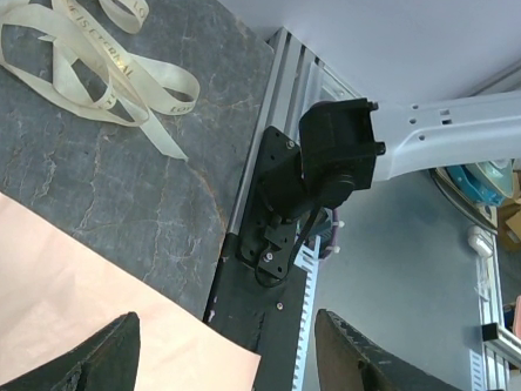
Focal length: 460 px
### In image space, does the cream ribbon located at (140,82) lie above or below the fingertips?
Above.

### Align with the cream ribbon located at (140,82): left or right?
Left.

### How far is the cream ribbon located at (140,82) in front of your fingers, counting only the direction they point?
36.8 centimeters.

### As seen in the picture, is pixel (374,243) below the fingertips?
No.

